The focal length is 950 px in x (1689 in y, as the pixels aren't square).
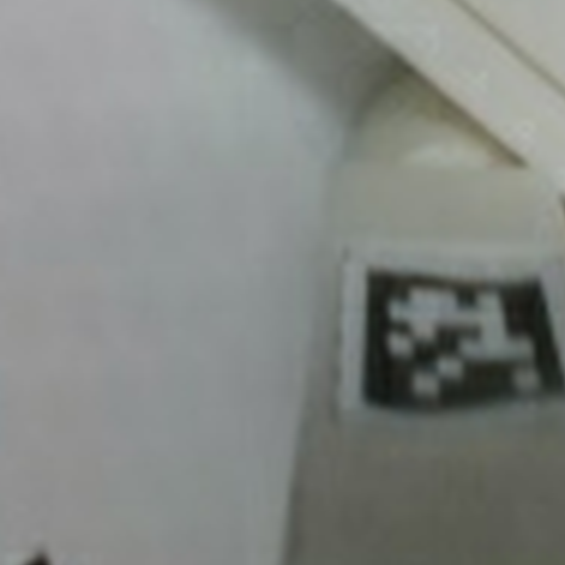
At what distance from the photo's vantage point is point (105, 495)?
0.17 metres

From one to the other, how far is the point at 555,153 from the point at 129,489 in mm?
84

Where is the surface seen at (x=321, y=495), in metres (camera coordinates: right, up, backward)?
(0.003, -0.010, -0.083)

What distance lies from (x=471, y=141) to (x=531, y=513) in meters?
0.06

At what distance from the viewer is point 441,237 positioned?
0.11m

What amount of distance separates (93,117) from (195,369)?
29 millimetres

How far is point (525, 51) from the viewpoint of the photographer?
0.12 metres

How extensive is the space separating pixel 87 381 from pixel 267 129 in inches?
1.59

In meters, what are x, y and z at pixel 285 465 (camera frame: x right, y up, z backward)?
(0.001, -0.018, -0.167)

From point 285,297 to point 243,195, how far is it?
0.48 inches

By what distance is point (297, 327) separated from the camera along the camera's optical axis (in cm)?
16.2

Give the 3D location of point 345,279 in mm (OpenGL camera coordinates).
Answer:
(6, 0, -94)

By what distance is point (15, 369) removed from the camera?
16.9cm

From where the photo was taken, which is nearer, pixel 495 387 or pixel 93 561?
pixel 495 387

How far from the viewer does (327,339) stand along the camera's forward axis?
86 millimetres

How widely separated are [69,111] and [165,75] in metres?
0.02

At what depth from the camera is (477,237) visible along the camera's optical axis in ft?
0.38

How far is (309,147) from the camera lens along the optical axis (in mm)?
155

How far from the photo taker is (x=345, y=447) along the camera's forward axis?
0.256 feet
